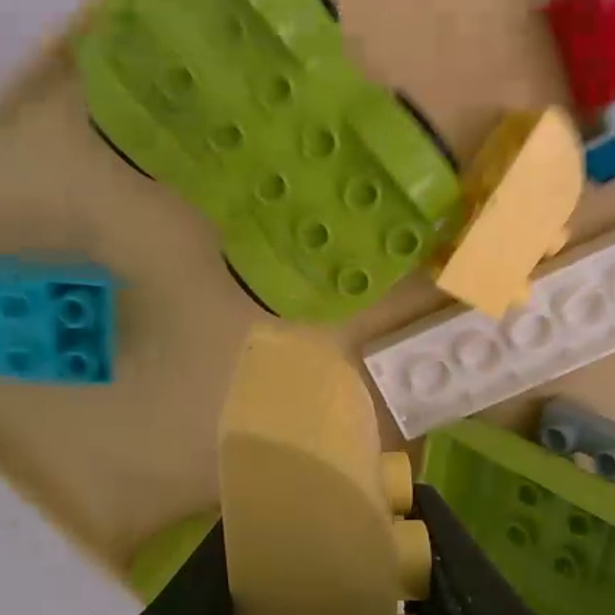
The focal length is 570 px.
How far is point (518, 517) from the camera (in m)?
0.166
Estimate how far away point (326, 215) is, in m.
0.141
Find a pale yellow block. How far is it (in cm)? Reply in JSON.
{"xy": [526, 173], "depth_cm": 13.2}
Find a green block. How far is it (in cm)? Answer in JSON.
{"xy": [221, 80], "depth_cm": 13.0}
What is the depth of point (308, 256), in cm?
14.5
